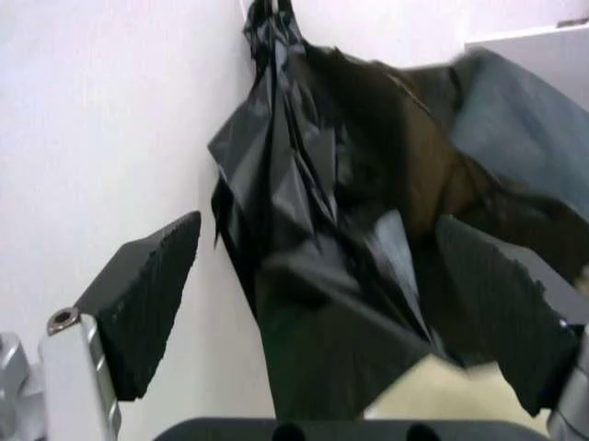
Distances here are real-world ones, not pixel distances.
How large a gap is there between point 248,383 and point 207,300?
0.142 meters

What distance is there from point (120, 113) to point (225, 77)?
12.7 cm

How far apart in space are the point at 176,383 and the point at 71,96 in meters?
0.291

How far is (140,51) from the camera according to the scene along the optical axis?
32.0cm

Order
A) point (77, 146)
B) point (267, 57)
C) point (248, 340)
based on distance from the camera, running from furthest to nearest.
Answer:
point (248, 340), point (267, 57), point (77, 146)

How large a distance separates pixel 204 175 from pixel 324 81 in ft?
0.610

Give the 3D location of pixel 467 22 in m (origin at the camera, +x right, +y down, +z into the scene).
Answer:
(0.397, -0.348, 0.684)

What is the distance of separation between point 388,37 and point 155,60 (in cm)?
40.9

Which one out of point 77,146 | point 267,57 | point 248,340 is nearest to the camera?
point 77,146

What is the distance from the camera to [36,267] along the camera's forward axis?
0.297 metres

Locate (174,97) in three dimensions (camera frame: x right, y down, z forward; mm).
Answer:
(-140, -111, 347)

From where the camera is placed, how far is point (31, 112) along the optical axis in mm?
276

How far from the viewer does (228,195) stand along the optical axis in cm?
37.7

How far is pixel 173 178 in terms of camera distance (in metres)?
0.362

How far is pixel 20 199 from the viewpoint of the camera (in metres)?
0.282

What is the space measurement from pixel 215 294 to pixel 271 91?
22.2 centimetres

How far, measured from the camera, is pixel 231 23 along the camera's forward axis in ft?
1.222

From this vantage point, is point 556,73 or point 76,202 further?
point 556,73

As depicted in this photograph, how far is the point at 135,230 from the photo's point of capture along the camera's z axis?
34.6 cm

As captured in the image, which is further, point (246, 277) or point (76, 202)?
point (246, 277)

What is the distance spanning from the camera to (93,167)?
0.312 meters

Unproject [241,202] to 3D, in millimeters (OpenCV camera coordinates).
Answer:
(-60, -18, 339)

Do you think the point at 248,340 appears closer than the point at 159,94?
No
